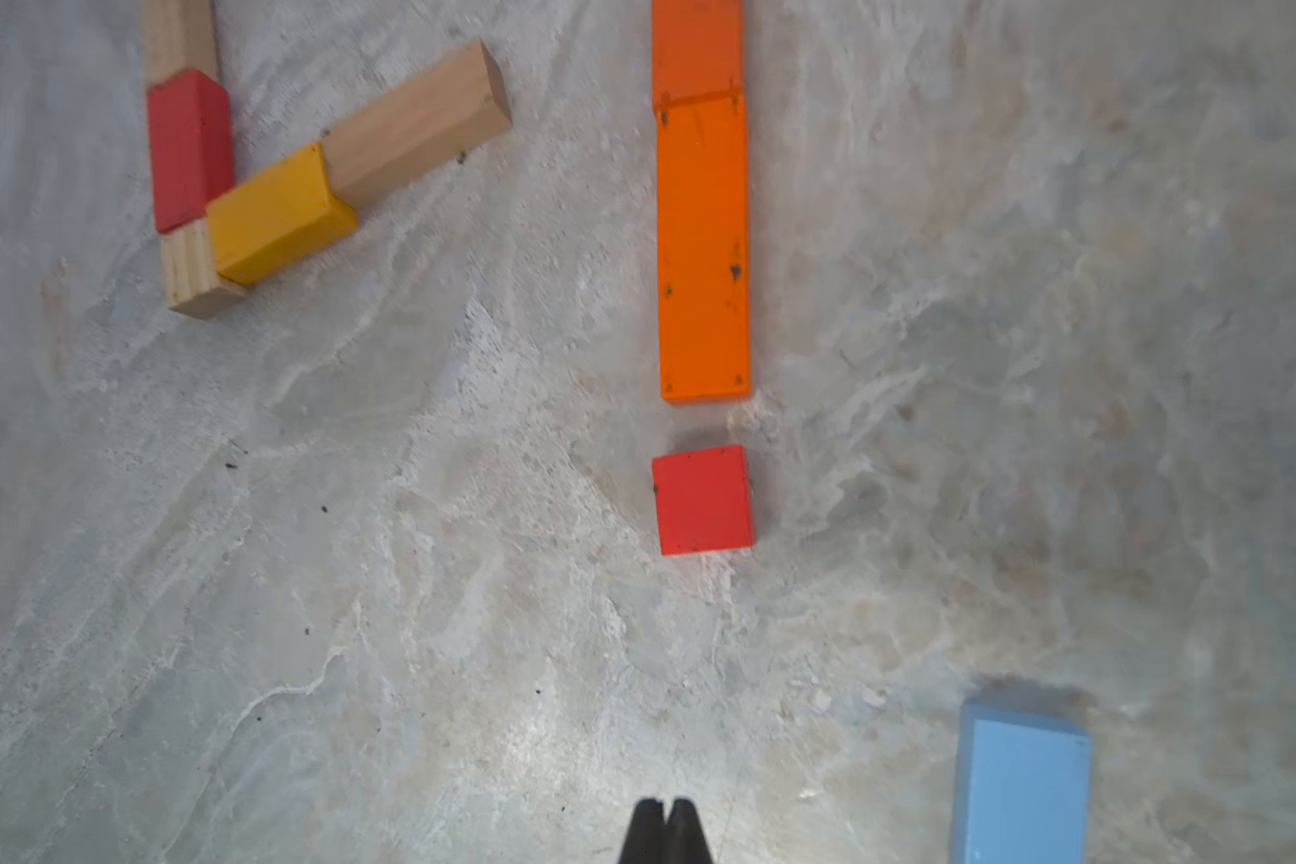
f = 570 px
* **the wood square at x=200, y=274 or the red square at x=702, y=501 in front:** the red square
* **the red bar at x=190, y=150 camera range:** 24 cm
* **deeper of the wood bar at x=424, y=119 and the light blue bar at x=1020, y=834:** the wood bar
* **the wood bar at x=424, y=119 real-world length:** 8 cm
